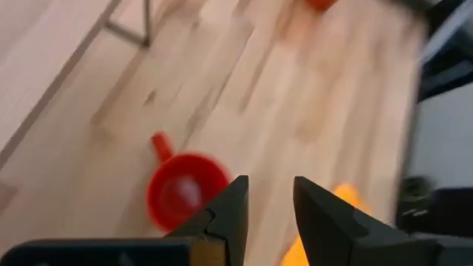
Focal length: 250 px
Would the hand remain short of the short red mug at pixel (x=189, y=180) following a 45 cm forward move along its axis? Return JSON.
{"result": false}
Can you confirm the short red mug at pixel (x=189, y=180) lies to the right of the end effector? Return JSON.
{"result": false}
